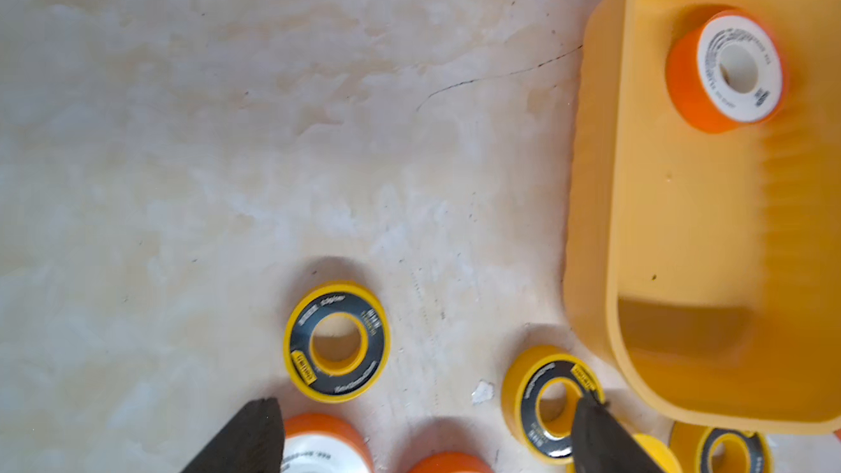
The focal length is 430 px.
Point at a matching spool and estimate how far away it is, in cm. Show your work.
Location: (724, 62)
Edge pixels: (676, 108), (773, 44)
Size in pixels = √((773 − 676)² + (108 − 44)²) = 116 px
Actual size ≈ 7.4 cm
Depth = focal length × actual size ÷ size in pixels = 430 × 7.4 ÷ 116 = 27.4 cm
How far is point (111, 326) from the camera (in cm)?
21.1
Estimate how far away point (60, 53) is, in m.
0.221
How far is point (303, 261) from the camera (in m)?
0.232
